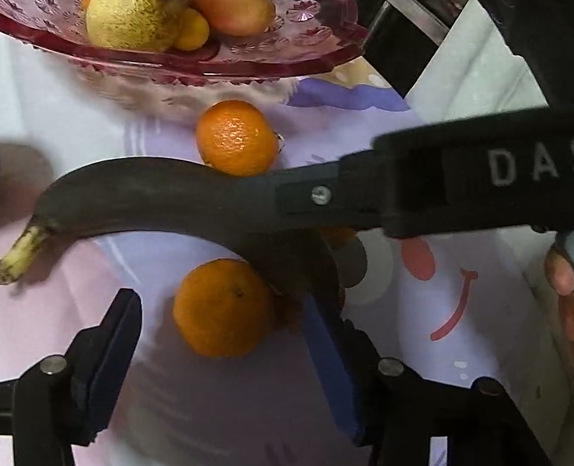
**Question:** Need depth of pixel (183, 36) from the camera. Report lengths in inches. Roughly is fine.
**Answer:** I'd say 8 in.

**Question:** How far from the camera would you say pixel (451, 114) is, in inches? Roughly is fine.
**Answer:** Estimated at 12 in.

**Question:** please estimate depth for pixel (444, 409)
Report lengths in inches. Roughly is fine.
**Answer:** Depth: 3 in.

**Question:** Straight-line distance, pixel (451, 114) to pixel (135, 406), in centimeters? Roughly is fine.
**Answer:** I get 35 cm.

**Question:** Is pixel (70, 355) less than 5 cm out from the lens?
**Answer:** no

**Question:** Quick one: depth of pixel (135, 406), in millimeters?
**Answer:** I'd say 123 mm.

